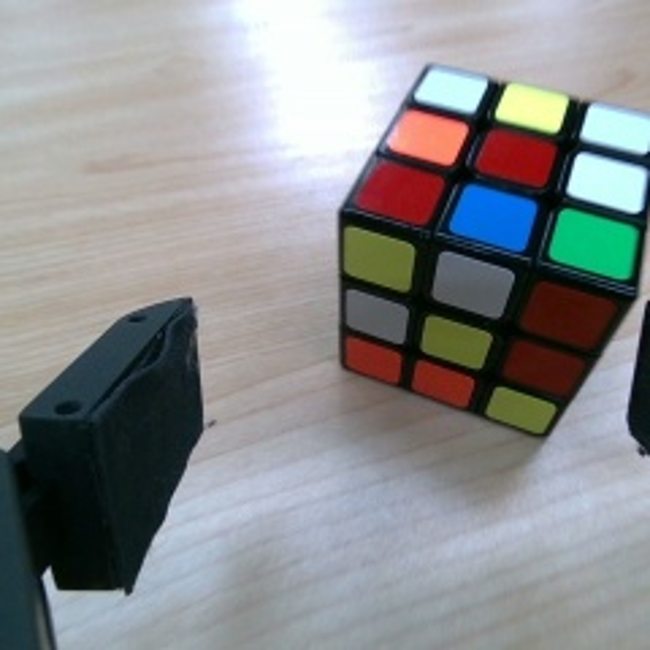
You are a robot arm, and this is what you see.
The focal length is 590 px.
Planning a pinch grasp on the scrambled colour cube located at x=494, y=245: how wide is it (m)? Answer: 0.053 metres
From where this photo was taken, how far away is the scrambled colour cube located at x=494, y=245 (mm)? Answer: 105 millimetres
